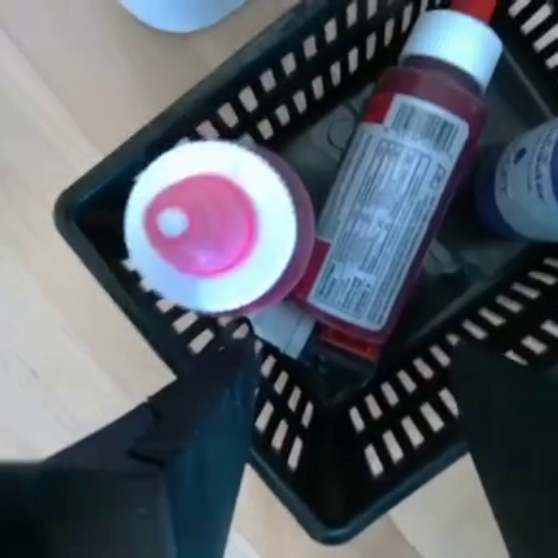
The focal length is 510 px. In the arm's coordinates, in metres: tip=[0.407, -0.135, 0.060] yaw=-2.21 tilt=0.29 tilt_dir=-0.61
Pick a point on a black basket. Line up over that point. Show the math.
Black basket: at (351, 448)
Spot straight below the gripper: (351, 335)
Gap right in the picture ≈ 0.000 m
Gap up in the picture ≈ -0.036 m
Picture right, in the arm's axes = (cos(yaw), sin(yaw)) = (cos(-2.21), sin(-2.21)) = (-0.597, -0.803)
Picture up, in the arm's axes = (-sin(yaw), cos(yaw)) = (0.803, -0.597)
Move = gap right × picture right + gap up × picture up = 0.000 × (-0.597, -0.803) + (-0.036) × (0.803, -0.597) = (-0.029, 0.021) m
Goal = tip + move = (0.407, -0.135) + (-0.029, 0.021) = (0.378, -0.114) m
Length of the move = √((-0.029)² + 0.021²) = 0.036 m
Lined up before the move (within 0.02 m)? 0.036 ≥ 0.02, so no
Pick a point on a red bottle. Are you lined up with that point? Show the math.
Red bottle: at (413, 149)
Spot straight below the gripper: (351, 335)
Gap right in the picture ≈ 0.015 m
Gap up in the picture ≈ 0.050 m
Picture right, in the arm's axes = (cos(yaw), sin(yaw)) = (cos(-2.21), sin(-2.21)) = (-0.597, -0.803)
Picture up, in the arm's axes = (-sin(yaw), cos(yaw)) = (0.803, -0.597)
Move = gap right × picture right + gap up × picture up = 0.015 × (-0.597, -0.803) + 0.050 × (0.803, -0.597) = (0.031, -0.042) m
Goal = tip + move = (0.407, -0.135) + (0.031, -0.042) = (0.438, -0.177) m
Length of the move = √(0.031² + (-0.042)²) = 0.052 m
Lined up (within 0.02 m)? 0.052 ≥ 0.02, so no
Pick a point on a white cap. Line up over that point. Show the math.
White cap: at (454, 37)
Spot straight below the gripper: (351, 335)
Gap right in the picture ≈ 0.027 m
Gap up in the picture ≈ 0.078 m
Picture right, in the arm's axes = (cos(yaw), sin(yaw)) = (cos(-2.21), sin(-2.21)) = (-0.597, -0.803)
Picture up, in the arm's axes = (-sin(yaw), cos(yaw)) = (0.803, -0.597)
Move = gap right × picture right + gap up × picture up = 0.027 × (-0.597, -0.803) + 0.078 × (0.803, -0.597) = (0.047, -0.068) m
Goal = tip + move = (0.407, -0.135) + (0.047, -0.068) = (0.454, -0.203) m
Length of the move = √(0.047² + (-0.068)²) = 0.083 m
Lined up before the move (within 0.02 m)? 0.083 ≥ 0.02, so no
